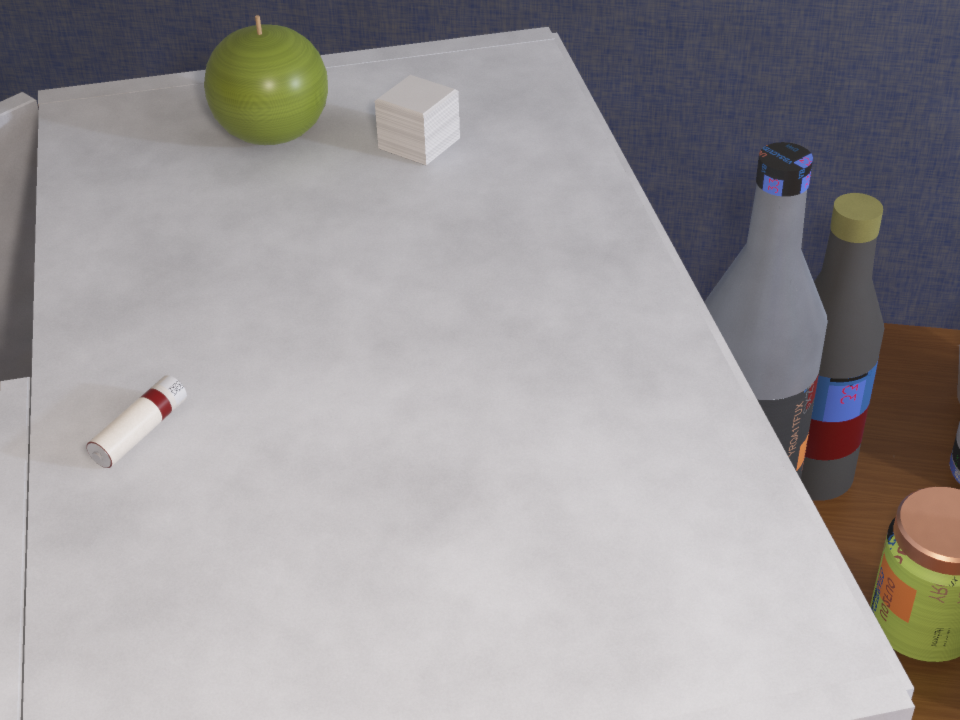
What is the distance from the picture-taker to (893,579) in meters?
0.895

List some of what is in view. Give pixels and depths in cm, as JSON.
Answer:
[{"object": "cube", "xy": [417, 119], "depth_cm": 78.2}, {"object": "battery", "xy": [136, 421], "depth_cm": 62.9}]

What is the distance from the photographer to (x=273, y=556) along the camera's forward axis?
58.5 centimetres

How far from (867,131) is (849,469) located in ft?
1.715

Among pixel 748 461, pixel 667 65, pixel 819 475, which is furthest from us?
pixel 667 65

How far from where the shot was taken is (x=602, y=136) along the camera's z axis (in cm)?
81.9

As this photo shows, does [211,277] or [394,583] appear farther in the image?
[211,277]

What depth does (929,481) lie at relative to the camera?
1043mm

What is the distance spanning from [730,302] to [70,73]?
0.941 meters

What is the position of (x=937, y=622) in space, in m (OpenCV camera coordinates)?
(0.280, 0.161, 0.890)

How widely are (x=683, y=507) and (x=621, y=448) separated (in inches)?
1.66

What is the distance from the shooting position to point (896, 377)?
1.129 metres

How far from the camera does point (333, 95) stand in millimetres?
860

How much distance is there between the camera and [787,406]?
89.7 centimetres

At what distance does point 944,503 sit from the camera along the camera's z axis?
0.892 meters

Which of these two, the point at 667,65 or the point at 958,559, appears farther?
the point at 667,65

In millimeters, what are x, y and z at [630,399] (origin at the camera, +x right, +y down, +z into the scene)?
(67, 18, 651)

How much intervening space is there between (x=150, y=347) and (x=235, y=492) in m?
0.110
